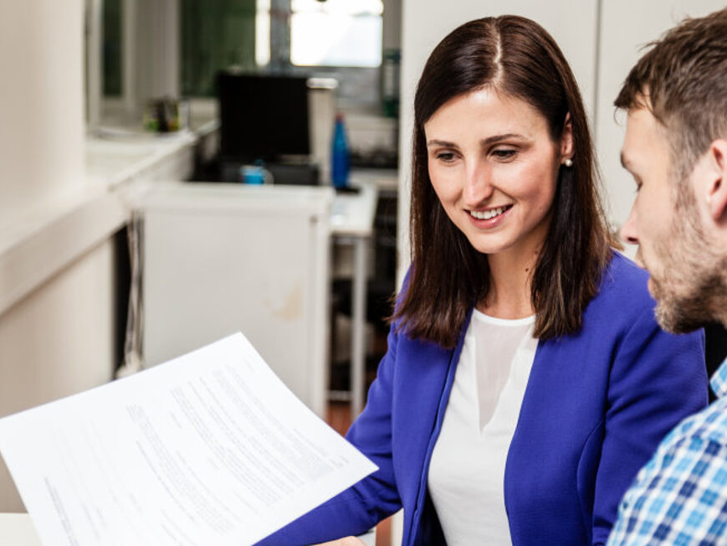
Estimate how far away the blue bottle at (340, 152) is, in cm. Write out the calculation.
Opposite edges: (340, 113), (340, 190)
Real size: about 33.5 cm
Apparent size = 190 - 113 = 77 px
Focal length: about 1150 px
Distance = focal length * real size / apparent size = 1150 * 33.5 / 77 = 500.3 cm
